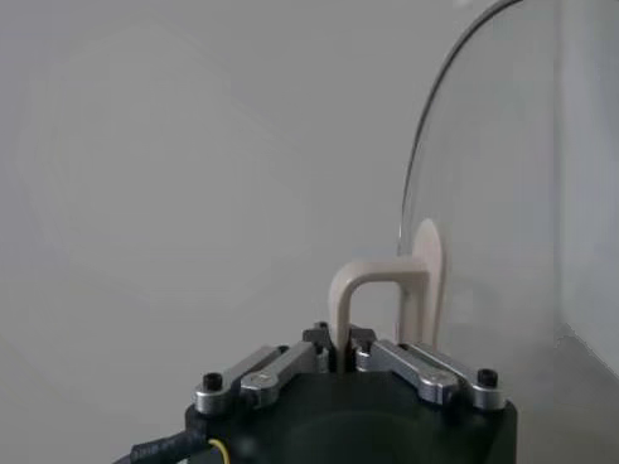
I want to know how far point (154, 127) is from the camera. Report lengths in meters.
Approximately 0.597 meters
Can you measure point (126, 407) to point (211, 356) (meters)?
Approximately 0.197 meters
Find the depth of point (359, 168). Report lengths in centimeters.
Approximately 58.4 centimeters
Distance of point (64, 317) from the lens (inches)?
Approximately 27.6 inches
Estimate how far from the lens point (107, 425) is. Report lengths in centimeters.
Approximately 75.2 centimeters
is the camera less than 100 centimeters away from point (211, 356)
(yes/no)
Yes
